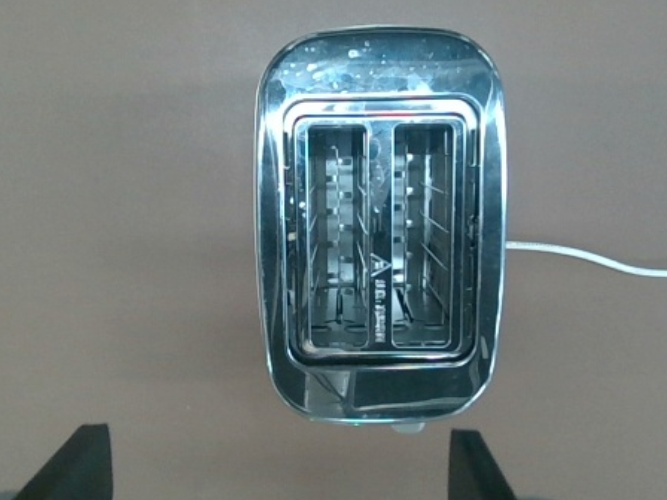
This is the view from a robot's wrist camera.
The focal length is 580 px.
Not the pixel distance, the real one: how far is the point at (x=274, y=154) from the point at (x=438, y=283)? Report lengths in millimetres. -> 146 millimetres
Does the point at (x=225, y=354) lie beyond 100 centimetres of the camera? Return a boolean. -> false
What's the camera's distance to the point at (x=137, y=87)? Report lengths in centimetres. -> 52.0 centimetres
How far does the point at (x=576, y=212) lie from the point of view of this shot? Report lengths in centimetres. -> 54.0 centimetres
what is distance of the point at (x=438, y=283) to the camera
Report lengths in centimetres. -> 40.2 centimetres
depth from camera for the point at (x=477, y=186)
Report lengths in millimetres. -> 356 millimetres
